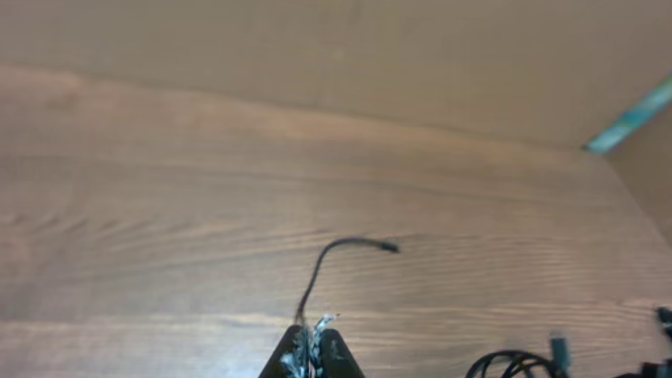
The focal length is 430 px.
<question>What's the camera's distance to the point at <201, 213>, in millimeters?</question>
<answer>537 millimeters</answer>
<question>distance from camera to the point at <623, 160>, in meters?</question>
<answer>1.016 meters</answer>
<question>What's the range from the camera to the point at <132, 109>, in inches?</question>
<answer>23.7 inches</answer>
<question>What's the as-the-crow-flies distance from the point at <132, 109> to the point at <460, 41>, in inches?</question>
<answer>20.6 inches</answer>
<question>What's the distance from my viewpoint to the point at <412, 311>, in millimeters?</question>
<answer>566 millimeters</answer>
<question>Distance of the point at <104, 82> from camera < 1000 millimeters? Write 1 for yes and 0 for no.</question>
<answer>1</answer>
